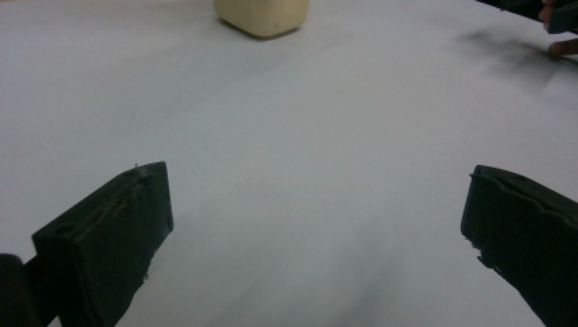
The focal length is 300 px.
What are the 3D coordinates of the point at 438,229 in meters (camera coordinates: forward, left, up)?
(0.166, -0.084, -0.037)

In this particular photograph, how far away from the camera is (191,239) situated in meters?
0.141

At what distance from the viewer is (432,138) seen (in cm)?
22.6

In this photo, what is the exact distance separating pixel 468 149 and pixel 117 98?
25.9 centimetres

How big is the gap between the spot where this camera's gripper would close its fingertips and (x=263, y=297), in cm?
5.6

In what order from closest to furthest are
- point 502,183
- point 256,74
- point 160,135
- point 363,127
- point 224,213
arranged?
1. point 502,183
2. point 224,213
3. point 160,135
4. point 363,127
5. point 256,74

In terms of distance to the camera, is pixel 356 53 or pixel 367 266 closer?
pixel 367 266

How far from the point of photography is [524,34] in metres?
0.441

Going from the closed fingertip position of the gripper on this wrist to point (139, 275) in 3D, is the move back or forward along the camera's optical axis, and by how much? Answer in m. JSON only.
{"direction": "back", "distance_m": 0.041}

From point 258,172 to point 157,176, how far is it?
9.7cm

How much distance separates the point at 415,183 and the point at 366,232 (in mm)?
56

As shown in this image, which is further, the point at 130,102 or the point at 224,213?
the point at 130,102

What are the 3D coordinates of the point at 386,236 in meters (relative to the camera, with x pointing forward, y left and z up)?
(0.158, -0.052, -0.039)

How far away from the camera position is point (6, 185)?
146 mm

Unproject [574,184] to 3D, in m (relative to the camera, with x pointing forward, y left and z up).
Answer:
(0.211, -0.205, -0.015)

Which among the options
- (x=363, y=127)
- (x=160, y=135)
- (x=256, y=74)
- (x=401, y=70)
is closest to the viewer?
(x=160, y=135)

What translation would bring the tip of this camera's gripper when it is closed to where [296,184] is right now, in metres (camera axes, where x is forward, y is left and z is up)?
(0.060, 0.005, -0.005)

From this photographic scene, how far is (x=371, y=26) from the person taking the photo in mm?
378

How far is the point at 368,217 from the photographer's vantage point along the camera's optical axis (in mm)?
165

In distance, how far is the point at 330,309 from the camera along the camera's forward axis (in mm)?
127

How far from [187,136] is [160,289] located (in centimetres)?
9.6

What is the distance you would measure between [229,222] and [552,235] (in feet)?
0.406

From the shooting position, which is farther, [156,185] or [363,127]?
[363,127]

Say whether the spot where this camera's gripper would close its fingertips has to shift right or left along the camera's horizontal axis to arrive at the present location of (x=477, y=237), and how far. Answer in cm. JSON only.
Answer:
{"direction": "right", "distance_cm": 4.3}

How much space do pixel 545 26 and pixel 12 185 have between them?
497mm

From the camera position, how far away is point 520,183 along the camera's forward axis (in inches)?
2.88

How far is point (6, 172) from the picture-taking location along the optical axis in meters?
0.151
